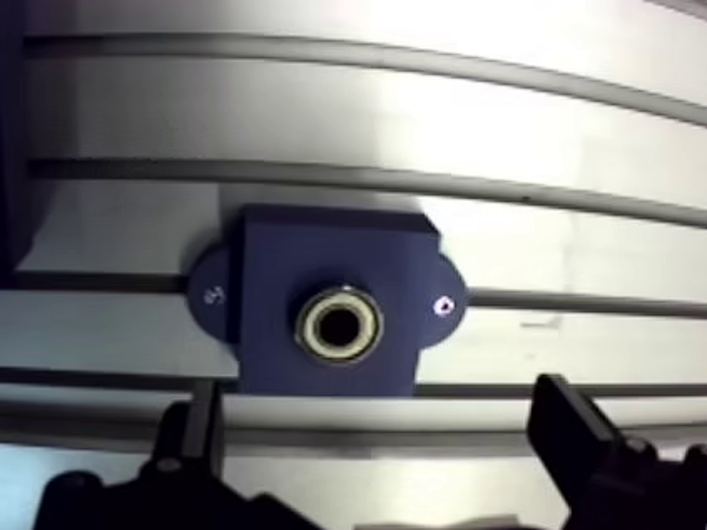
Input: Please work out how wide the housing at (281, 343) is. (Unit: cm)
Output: 7.7 centimeters.
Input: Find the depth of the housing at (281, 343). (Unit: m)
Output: 0.255 meters.
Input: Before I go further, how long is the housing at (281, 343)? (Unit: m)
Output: 0.118 meters.
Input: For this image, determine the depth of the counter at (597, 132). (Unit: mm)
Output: 241 millimeters.
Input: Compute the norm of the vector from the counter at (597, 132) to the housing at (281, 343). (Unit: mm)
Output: 164 millimeters.
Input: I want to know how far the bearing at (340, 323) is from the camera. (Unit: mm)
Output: 249 millimeters.
